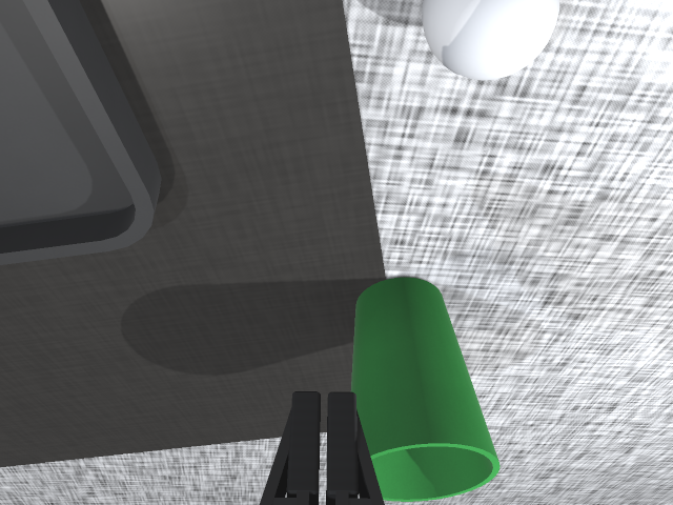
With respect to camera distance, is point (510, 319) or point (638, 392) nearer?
point (510, 319)

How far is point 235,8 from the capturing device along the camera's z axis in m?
0.19

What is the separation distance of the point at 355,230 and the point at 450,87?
0.269 ft

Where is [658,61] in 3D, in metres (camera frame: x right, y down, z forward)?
(0.118, -0.070, 0.214)

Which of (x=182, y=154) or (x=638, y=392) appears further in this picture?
(x=638, y=392)

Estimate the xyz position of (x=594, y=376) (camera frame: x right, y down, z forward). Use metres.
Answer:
(0.172, 0.082, 0.390)

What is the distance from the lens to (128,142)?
21.3 cm

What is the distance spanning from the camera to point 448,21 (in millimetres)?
165

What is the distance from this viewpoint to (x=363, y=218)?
0.878ft

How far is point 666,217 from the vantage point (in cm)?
27.7

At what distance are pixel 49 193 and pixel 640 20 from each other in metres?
0.23

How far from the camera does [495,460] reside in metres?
0.25

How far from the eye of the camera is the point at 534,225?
27.8 centimetres

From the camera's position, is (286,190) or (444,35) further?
(286,190)

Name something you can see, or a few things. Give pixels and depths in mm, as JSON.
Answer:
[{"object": "ball", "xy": [488, 34], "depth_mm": 161}, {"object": "cup", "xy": [416, 396], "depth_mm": 249}]

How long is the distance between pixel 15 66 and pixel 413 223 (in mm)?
170

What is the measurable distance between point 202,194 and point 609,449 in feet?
1.35

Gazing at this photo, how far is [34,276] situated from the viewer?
0.29 metres
